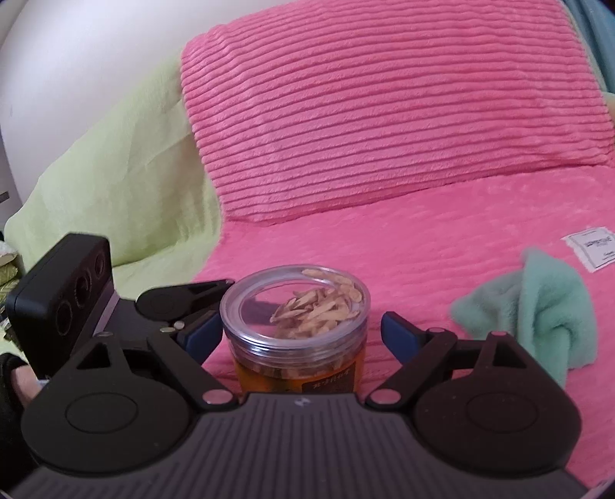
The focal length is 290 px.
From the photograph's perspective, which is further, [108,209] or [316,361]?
[108,209]

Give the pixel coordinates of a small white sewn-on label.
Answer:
[591, 247]

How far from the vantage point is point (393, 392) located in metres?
0.06

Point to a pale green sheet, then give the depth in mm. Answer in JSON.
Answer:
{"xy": [127, 184], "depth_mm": 564}

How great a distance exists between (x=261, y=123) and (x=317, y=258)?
0.25 meters

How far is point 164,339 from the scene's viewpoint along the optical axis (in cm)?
8.3

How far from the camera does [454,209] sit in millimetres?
342

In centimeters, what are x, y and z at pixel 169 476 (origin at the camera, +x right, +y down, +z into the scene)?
(-2.4, 3.9, 3.4)

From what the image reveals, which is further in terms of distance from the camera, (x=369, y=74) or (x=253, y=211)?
(x=253, y=211)

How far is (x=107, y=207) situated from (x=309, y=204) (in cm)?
52.7

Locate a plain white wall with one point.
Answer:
[77,50]

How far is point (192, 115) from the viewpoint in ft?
1.53

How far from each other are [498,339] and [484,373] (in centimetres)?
2.3

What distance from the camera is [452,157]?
0.37 m

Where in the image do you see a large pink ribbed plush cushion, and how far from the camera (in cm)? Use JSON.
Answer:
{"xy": [384, 115], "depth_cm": 38.3}

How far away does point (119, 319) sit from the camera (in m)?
0.16

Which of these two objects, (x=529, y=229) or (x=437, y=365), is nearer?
(x=437, y=365)

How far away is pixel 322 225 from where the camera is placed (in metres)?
0.46

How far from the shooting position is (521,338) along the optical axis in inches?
4.17

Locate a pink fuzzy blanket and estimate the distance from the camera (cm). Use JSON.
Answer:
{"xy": [422, 249], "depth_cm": 28.8}

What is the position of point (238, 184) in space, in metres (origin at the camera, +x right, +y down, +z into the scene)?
(-0.123, -0.126, 0.495)

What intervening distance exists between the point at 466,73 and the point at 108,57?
87.1 centimetres
